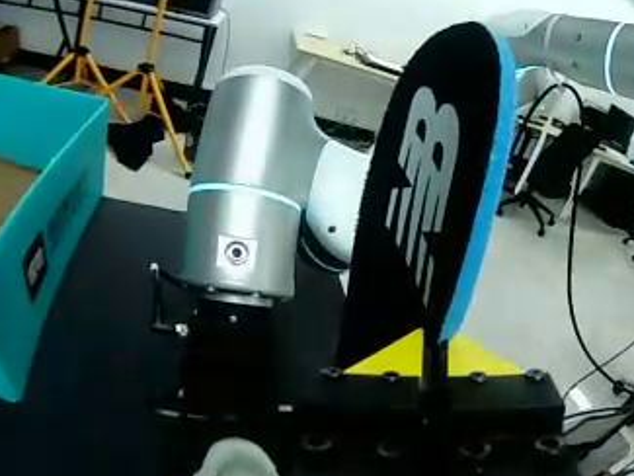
Taking depth into account, the spot at (354, 96) and the spot at (307, 4) are 2.7 ft apart.
Measured from the camera, the closer of the spot at (396, 73) and the spot at (354, 96) is the spot at (396, 73).
Seen from the camera, the spot at (619, 8) lies at a depth of 8.6 ft.
In this image, the depth of the spot at (326, 121) is roughly 10.6 ft.
The depth of the spot at (235, 63) is 9.2 ft.
Measured from the camera, the spot at (307, 4) is 8.5 ft away.
The spot at (332, 24) has a depth from the camera of 8.8 ft.
